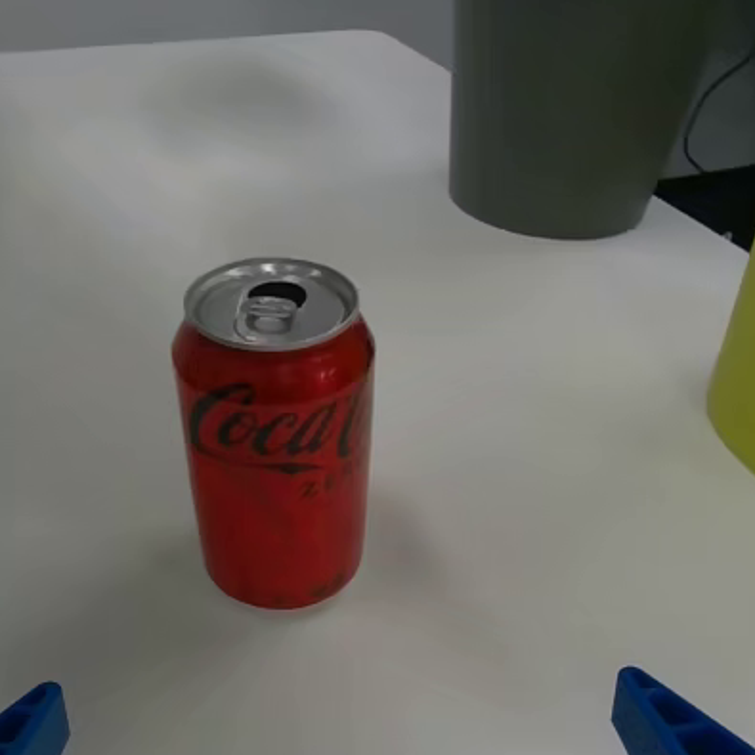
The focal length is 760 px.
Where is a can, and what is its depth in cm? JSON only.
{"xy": [276, 438], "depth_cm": 22.9}
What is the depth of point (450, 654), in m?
0.28
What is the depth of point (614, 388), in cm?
41.8
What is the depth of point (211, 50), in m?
0.92
